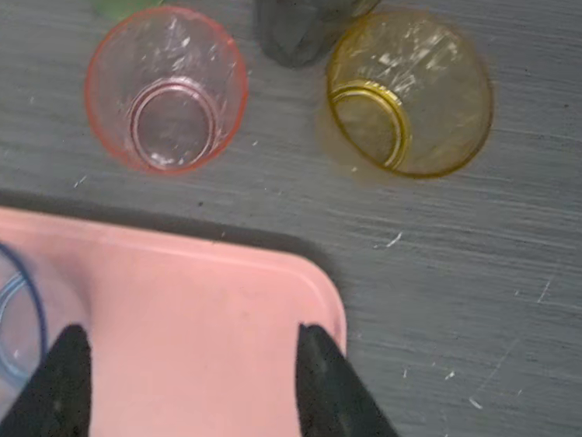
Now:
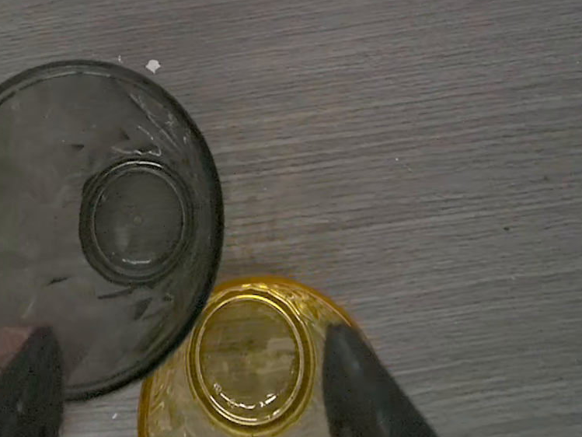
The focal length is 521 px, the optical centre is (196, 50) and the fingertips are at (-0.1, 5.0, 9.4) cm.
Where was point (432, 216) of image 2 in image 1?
[511, 82]
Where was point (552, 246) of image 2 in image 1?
out of view
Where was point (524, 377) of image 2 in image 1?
[560, 203]
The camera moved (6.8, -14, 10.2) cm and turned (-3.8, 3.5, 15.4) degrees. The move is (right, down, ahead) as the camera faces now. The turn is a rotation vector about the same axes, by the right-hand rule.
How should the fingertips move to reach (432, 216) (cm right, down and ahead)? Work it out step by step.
Same point in image 1: (511, 82)
Lens distortion: small
Without the rotation = (511, 82) rotated by (3.8, -3.5, -15.4) degrees = (463, -31)
Disparity in y = -31 - 216 = -247 px
Pixels from centre = -31 - 50 = -81 px
Depth = (focal length · move down - pixels from centre · move ahead) / disparity = (521 · (-14) - (-81) · 10.2) / (-247) = (-7294 - (-826.2)) / (-247) = -6467.8 / (-247) = 26.2 cm
Right of the camera ≈ 11.9 cm
Down from the camera ≈ 7.8 cm
From the fingertips = (right, down, depth) - fingertips = (11.9, 7.8, 26.2) - (-0.1, 5.0, 9.4) = (12.0, 2.8, 16.8) cm
Between the fingers? no
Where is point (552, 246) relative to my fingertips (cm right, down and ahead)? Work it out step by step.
Same point in image 1: out of view, so can't triangulate
Depth ≈ 26.4 cm
Right of the camera ≈ 18.2 cm
Down from the camera ≈ 9.3 cm
From the fingertips = (right, down, depth) - fingertips = (18.2, 9.3, 26.4) - (-0.1, 5.0, 9.4) = (18.3, 4.3, 17.0) cm
Between the fingers? no
